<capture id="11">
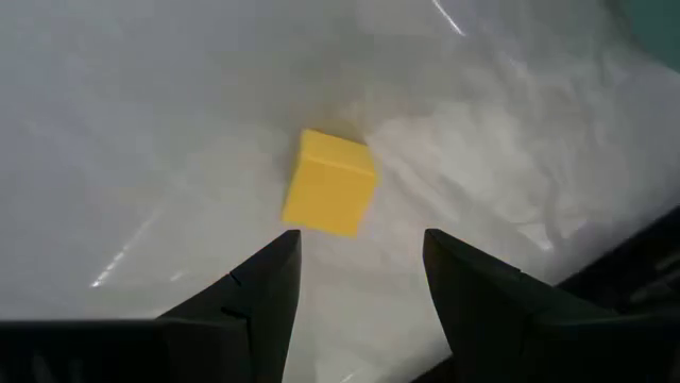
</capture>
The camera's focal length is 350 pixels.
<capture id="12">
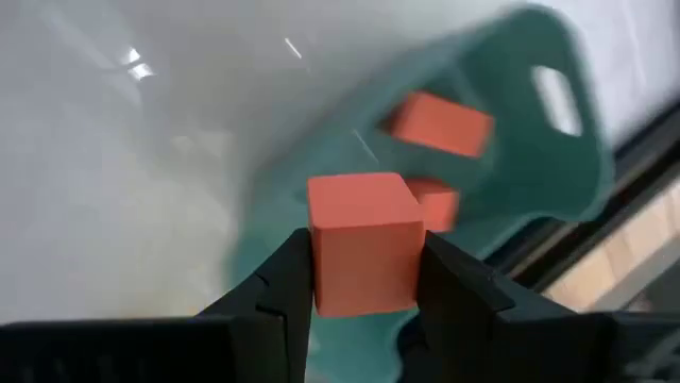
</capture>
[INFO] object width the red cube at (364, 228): 2.8 cm
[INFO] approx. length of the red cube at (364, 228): 4.2 cm
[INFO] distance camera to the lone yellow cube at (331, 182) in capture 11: 11.9 cm
